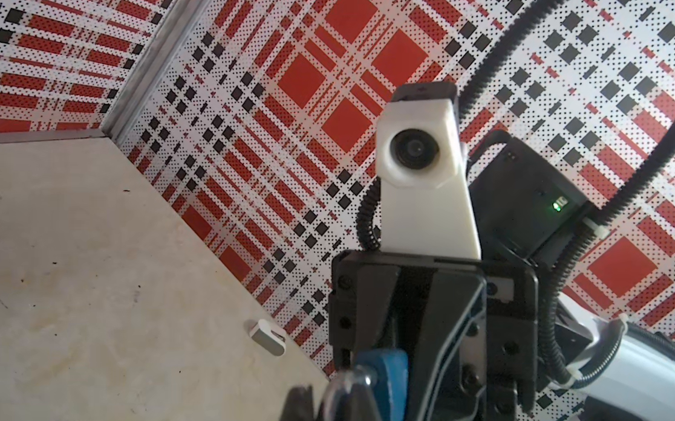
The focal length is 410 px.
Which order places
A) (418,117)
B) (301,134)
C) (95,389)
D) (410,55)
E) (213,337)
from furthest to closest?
(301,134) → (410,55) → (213,337) → (95,389) → (418,117)

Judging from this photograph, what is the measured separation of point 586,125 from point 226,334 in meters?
0.640

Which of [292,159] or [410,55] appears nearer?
[410,55]

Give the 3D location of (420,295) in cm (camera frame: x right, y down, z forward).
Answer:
(3.9, 3.7, 19.8)

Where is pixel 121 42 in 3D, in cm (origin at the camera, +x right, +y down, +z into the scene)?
(-39.1, -28.5, 70.9)

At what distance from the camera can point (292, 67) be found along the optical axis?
0.734m

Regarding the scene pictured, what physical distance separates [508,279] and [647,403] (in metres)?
0.256

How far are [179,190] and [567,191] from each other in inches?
29.87

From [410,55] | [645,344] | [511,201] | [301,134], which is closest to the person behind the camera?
[511,201]

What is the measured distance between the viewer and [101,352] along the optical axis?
1.630 ft

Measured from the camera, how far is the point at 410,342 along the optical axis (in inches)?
7.80

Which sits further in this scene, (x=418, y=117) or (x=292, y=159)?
(x=292, y=159)

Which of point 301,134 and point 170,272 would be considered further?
point 301,134

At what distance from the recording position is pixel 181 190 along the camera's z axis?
843 mm

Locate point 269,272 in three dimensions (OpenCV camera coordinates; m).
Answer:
(-0.137, 0.114, 0.828)

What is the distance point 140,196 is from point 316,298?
375 mm

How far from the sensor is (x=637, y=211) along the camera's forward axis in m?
0.646

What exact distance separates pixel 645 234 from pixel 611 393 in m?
0.424

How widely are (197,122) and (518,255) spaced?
0.699 metres

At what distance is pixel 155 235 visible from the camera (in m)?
0.693

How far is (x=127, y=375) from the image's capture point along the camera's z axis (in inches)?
19.76

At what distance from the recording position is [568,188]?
24.2cm

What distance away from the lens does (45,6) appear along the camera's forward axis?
1.831 feet
